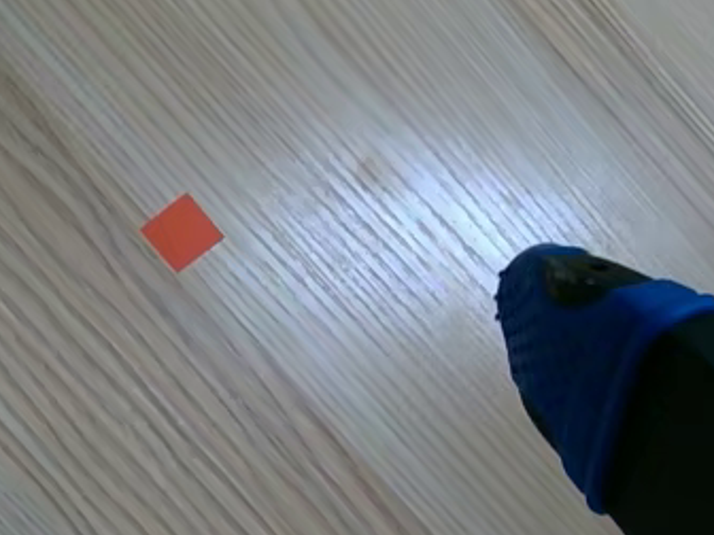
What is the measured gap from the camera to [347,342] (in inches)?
11.08

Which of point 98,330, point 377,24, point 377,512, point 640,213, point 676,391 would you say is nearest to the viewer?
point 676,391

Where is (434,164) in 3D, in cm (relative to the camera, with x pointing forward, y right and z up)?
(30.2, 2.7, 3.7)

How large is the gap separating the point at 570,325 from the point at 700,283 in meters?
0.256

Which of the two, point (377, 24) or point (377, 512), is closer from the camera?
point (377, 512)

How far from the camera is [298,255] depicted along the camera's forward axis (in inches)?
11.00

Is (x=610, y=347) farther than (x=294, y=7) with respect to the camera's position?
No

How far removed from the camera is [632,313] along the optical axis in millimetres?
93

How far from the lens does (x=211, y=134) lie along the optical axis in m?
0.274

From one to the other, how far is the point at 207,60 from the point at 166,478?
138 millimetres

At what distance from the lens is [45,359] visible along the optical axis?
9.68 inches

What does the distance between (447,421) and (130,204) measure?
0.424 ft

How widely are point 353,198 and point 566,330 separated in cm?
19.0

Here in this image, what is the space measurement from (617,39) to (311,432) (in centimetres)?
19.7

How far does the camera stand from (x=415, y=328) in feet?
0.954

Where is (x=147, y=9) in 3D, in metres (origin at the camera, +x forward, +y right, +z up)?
(0.271, -0.070, 0.087)

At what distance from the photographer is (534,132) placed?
318 millimetres

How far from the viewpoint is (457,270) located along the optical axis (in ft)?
0.983

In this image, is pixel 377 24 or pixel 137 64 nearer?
pixel 137 64

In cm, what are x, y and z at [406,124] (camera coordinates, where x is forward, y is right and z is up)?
(30.0, 1.7, 5.1)

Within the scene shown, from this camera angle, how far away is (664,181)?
33.6cm

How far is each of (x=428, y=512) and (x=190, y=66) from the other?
0.556 feet

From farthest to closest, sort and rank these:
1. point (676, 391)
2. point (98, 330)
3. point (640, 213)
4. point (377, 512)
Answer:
point (640, 213) > point (377, 512) > point (98, 330) > point (676, 391)
